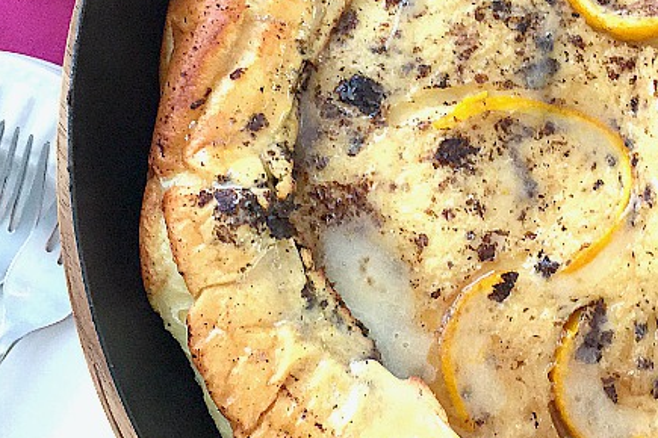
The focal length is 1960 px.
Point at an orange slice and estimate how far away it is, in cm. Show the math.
Pixel: (518, 262)
Edge pixels: (451, 416), (560, 107)
Size in pixels = √((560 - 451)² + (416 - 107)²) = 328 px
Actual size ≈ 8.7 cm
Distance = focal length · actual size / size in pixels = 1960 · 8.7 / 328 = 52.0 cm
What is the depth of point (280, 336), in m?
0.508
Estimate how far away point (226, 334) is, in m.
0.508
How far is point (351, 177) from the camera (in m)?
0.526
